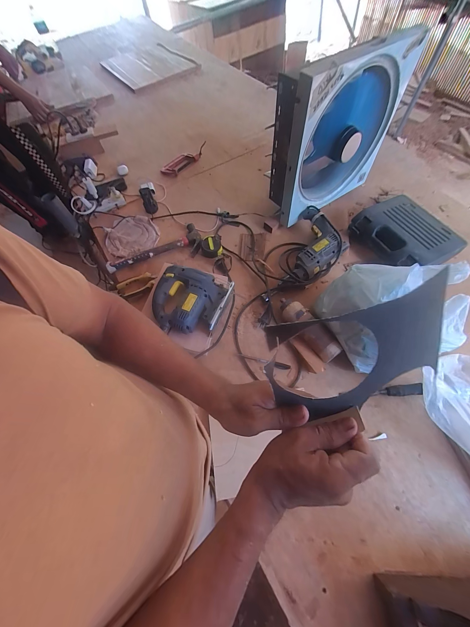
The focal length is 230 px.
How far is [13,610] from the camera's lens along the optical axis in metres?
0.118

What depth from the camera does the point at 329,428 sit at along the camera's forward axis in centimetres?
25.1

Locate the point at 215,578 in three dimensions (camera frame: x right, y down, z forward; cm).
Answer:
(-1.7, 23.7, 20.8)

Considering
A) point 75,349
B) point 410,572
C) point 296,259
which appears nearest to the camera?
point 75,349

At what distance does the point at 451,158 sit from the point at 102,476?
2.961m

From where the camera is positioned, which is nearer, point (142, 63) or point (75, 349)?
point (75, 349)

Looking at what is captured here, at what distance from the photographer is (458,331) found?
1.671 feet

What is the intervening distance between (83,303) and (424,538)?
75.1 centimetres

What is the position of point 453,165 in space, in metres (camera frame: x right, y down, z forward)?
(1.846, -1.246, 1.963)

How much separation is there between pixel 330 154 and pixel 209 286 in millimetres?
526

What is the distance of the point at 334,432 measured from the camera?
246 millimetres

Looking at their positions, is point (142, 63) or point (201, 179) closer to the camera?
point (201, 179)

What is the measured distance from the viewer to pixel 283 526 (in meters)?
0.482

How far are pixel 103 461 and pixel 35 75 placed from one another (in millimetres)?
2535

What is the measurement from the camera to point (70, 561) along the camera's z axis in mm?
146

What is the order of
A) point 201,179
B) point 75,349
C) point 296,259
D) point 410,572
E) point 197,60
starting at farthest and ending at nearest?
point 197,60 → point 201,179 → point 296,259 → point 410,572 → point 75,349

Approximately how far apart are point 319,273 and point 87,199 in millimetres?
881

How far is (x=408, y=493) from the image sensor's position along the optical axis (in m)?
0.495

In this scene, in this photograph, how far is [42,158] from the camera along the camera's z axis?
5.147 ft

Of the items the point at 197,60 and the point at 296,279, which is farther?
the point at 197,60

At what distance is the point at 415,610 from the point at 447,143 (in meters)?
2.883

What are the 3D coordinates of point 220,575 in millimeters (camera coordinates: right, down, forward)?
(-13, 235, 208)

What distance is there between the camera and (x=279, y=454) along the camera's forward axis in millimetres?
248
